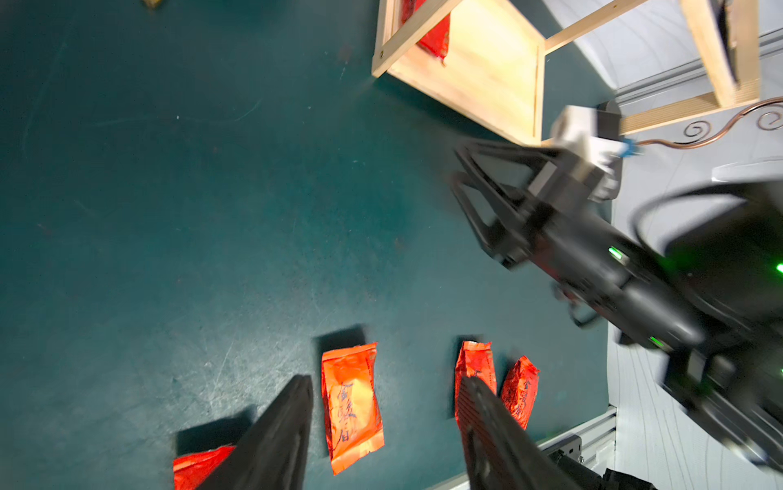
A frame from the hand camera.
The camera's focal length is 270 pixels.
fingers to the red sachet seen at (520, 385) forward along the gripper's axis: 19.1 centimeters
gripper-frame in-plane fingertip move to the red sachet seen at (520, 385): 18.7 centimeters to the right and 25.8 centimeters down
